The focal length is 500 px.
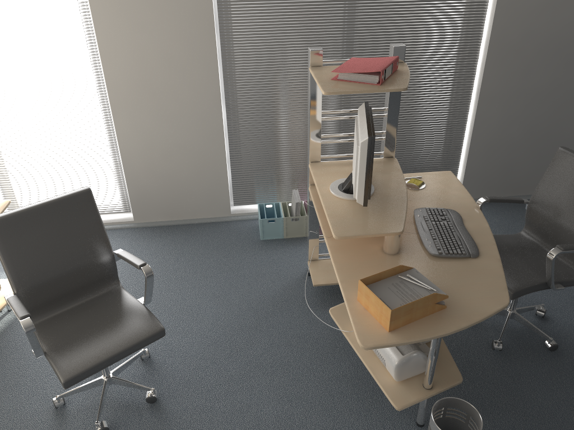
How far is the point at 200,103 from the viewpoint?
367 cm

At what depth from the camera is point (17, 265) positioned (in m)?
2.30

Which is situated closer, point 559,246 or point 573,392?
point 559,246

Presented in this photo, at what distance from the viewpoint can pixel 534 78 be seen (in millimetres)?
3863

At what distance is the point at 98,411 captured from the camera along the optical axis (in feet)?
8.49

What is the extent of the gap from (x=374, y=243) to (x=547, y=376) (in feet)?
4.06

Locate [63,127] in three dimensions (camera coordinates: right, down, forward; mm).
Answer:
(-1673, -655, 3713)

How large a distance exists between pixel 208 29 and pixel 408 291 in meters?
2.31

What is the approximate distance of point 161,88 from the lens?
358 cm

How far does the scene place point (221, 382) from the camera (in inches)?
108

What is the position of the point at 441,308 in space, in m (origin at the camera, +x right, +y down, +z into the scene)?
(0.66, 0.40, 2.13)

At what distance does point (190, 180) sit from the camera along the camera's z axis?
3982 mm

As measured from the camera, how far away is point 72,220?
2440mm

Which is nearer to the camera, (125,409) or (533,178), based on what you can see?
(125,409)

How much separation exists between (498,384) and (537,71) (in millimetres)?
2457

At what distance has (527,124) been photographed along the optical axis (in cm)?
406

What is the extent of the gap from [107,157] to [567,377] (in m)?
3.42

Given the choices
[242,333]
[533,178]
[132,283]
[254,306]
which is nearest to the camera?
[242,333]

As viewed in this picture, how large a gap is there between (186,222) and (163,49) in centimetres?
140

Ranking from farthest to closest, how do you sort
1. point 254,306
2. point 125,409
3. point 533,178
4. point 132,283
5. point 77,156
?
point 533,178 > point 77,156 > point 132,283 > point 254,306 > point 125,409

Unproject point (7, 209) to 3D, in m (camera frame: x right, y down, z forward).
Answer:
(-2.25, -0.05, 4.00)

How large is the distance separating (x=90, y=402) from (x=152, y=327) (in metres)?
0.68
